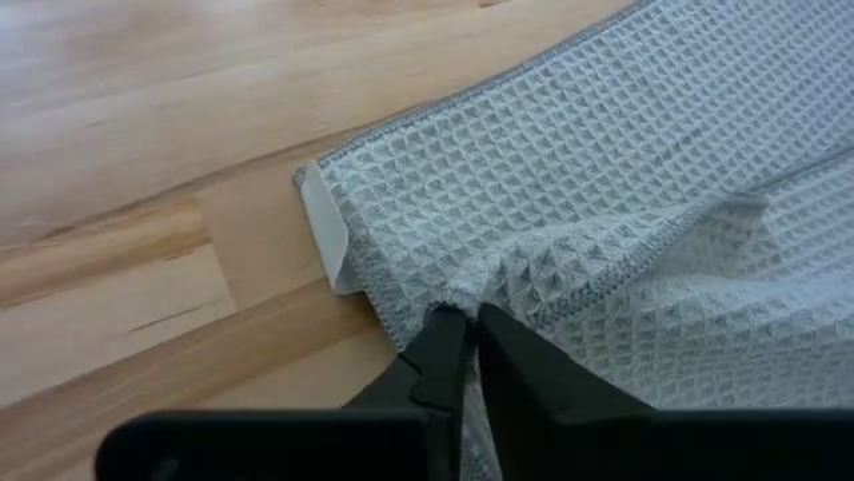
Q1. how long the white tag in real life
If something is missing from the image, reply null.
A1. Lengthwise, the white tag comes in at around 48mm.

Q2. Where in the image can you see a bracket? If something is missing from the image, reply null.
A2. null

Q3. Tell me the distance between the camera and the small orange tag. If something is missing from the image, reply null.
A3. null

